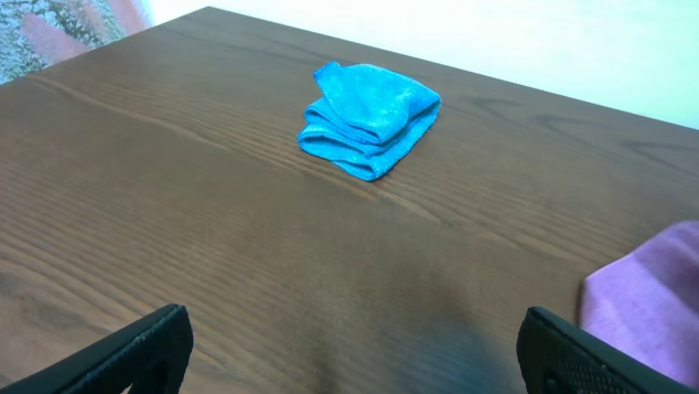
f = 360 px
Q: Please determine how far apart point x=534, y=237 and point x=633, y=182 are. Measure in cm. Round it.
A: 18 centimeters
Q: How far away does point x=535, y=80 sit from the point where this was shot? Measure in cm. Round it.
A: 54 centimeters
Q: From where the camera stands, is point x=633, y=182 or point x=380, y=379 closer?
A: point x=380, y=379
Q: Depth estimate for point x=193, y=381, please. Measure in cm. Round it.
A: 21 centimeters
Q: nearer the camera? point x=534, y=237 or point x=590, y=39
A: point x=534, y=237
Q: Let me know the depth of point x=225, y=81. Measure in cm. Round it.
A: 48 centimeters
